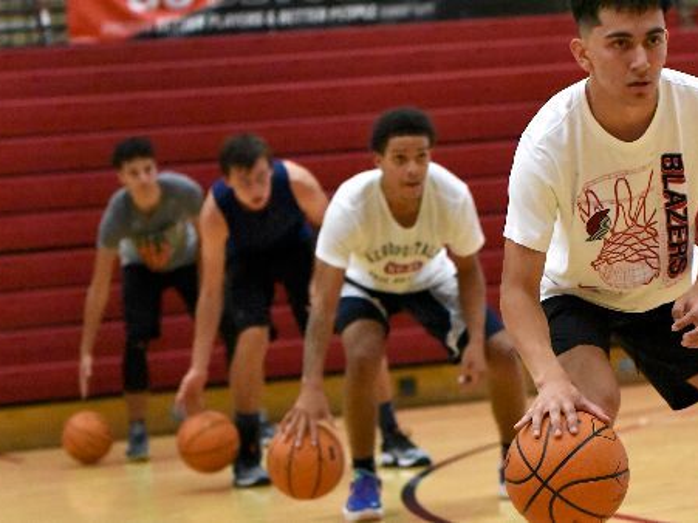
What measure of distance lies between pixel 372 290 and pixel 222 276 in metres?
0.95

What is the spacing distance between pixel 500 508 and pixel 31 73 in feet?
17.7

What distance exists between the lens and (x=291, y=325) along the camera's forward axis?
30.9 feet

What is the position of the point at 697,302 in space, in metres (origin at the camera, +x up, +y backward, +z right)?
(-0.10, -3.49, 0.83)

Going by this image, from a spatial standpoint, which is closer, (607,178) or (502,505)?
(607,178)

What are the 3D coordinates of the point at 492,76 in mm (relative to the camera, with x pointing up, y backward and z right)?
(1267, -10038, 986)

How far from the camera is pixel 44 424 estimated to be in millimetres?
8909

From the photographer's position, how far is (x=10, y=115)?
9.47m

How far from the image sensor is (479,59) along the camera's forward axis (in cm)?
1030

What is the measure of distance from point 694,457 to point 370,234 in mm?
1877

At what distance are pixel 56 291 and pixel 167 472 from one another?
2173 mm

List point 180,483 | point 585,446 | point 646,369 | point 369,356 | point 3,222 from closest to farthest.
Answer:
point 585,446, point 646,369, point 369,356, point 180,483, point 3,222

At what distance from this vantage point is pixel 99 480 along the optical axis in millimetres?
7308

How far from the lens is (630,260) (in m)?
3.83

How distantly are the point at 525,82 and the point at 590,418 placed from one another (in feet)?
22.3

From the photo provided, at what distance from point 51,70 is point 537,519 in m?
7.10

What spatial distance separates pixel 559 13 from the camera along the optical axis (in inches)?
429

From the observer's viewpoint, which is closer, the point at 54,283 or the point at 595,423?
the point at 595,423

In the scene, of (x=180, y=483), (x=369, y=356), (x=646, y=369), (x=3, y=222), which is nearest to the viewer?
(x=646, y=369)

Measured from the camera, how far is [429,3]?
10620 mm

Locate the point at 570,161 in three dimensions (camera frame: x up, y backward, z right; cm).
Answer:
(25, -368, 56)

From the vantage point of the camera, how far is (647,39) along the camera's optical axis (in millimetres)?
3452
